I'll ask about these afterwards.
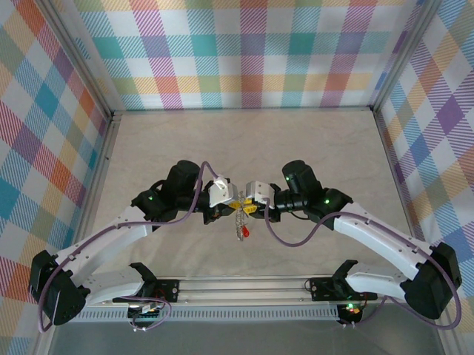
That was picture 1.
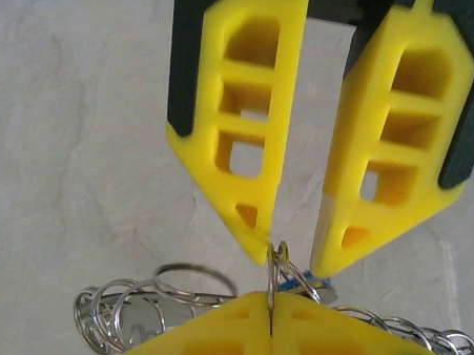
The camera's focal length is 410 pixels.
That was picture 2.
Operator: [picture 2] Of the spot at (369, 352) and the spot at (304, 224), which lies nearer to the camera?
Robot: the spot at (369, 352)
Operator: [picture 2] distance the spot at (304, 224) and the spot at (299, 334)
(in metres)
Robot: 0.267 meters
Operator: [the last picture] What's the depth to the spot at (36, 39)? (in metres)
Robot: 0.503 meters
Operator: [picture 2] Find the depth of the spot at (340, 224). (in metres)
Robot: 0.091 meters
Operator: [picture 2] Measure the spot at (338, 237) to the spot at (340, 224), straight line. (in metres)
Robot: 0.004 meters
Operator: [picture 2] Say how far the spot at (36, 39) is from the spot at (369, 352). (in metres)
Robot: 0.545 meters
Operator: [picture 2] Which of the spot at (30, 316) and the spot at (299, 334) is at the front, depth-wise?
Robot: the spot at (299, 334)
